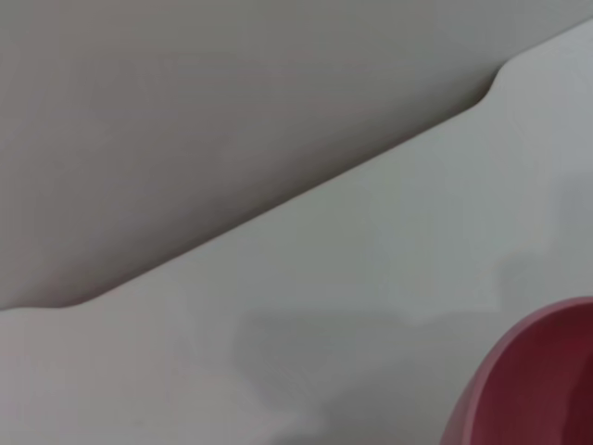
how far away is the spot at pixel (240, 128) from the spot at pixel (372, 119)
Use mm. A rough figure will do. Reply in plain English.
Going straight from the spot at pixel (372, 119) to the spot at pixel (240, 128) covers 111 millimeters.
I need to know if the spot at pixel (372, 119) is closer than 840 millimeters to the camera.
yes
What is the distance between the camera and the spot at pixel (240, 128) (mm)? A rough figure will do. Reply in plain English.
The spot at pixel (240, 128) appears at a camera distance of 346 millimeters.
As seen in the photo, which lies farther from the camera: the spot at pixel (373, 148) or the spot at pixel (186, 317)? Reply in plain English.
Of the two, the spot at pixel (373, 148) and the spot at pixel (186, 317), the farther is the spot at pixel (373, 148).
Who's farther from the camera here, the spot at pixel (222, 92) or the spot at pixel (141, 247)? Reply in plain English.
Checking the spot at pixel (222, 92) against the spot at pixel (141, 247), the farther from the camera turns out to be the spot at pixel (141, 247).
Next, the distance between the spot at pixel (373, 148) and the spot at pixel (186, 317). Use mm. A rough figure will do. Reply in plain English.
From the spot at pixel (373, 148) to the spot at pixel (186, 317) it is 194 millimeters.
If you stretched a string from the spot at pixel (222, 92) straight to the spot at pixel (216, 398), how long would it be (mm)? A rough figure will do. Reply in plain English.
The spot at pixel (222, 92) and the spot at pixel (216, 398) sit about 170 millimeters from each other.
